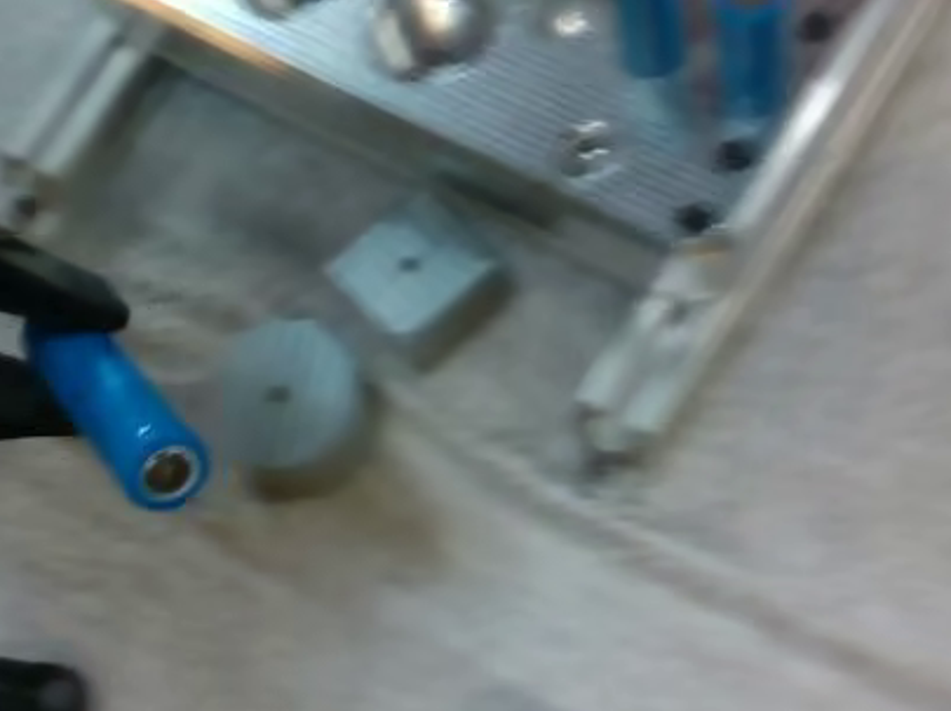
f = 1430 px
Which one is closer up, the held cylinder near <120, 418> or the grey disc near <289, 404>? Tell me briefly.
Pretty sure it's the held cylinder.

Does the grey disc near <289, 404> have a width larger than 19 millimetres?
yes

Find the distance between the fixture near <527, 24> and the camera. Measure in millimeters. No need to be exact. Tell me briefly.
About 421 millimetres.

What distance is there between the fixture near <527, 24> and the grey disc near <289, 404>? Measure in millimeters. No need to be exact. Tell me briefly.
Best guess: 132 millimetres.

